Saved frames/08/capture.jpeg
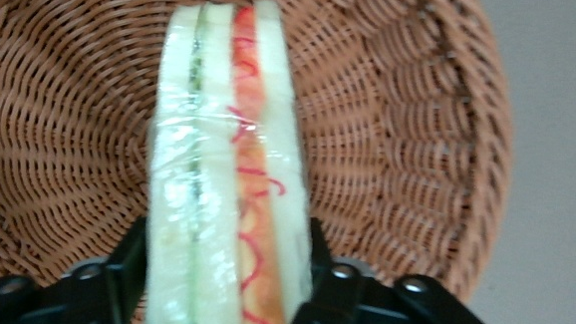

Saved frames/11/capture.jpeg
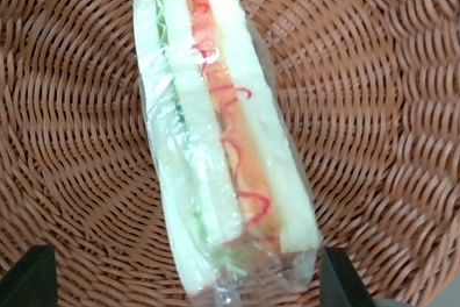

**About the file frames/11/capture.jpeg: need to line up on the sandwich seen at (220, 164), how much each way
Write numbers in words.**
ten millimetres to the right, thirty-one millimetres up

